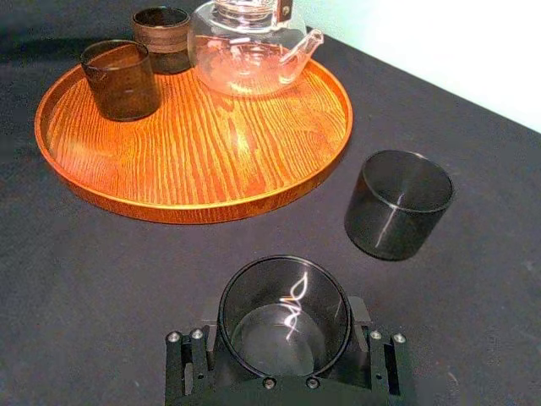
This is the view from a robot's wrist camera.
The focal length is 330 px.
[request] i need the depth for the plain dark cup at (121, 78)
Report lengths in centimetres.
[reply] 31.5 cm
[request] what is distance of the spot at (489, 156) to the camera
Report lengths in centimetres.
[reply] 35.0 cm
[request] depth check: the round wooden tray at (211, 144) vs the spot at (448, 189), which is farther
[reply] the round wooden tray at (211, 144)
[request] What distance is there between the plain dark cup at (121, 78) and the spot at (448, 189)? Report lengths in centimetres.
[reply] 30.2 cm
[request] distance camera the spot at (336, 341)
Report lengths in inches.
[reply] 7.0 in
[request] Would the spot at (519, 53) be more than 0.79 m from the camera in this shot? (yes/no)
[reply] no
